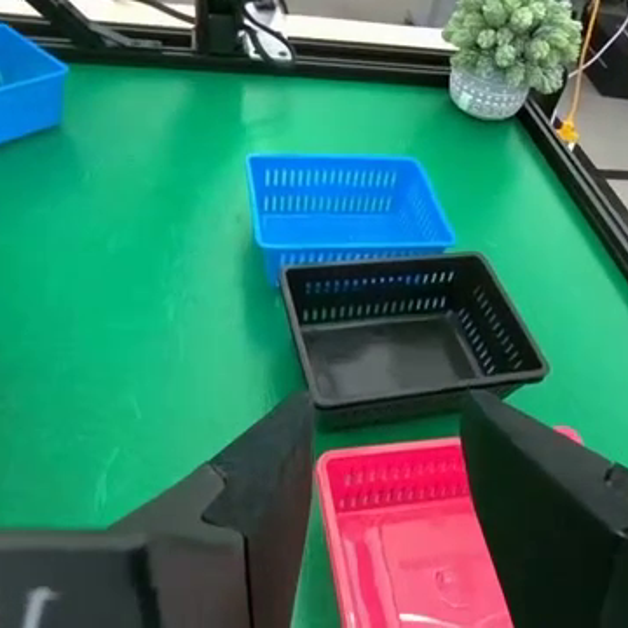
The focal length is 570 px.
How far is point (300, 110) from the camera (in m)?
0.618
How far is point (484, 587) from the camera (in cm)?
30.7
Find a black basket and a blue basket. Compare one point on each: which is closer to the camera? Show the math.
Black basket: at (409, 332), depth: about 42.2 cm
Blue basket: at (342, 208), depth: about 49.8 cm
Depths: 42.2 < 49.8
Answer: black basket
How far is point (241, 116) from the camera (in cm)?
59.2
